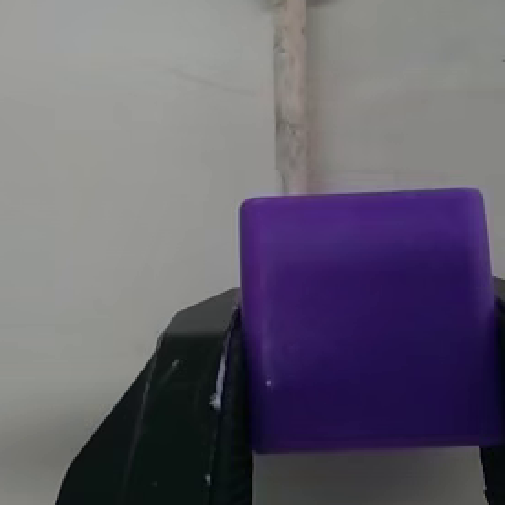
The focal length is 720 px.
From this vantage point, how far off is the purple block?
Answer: 3.1 inches.
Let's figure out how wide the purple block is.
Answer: 1.1 inches.
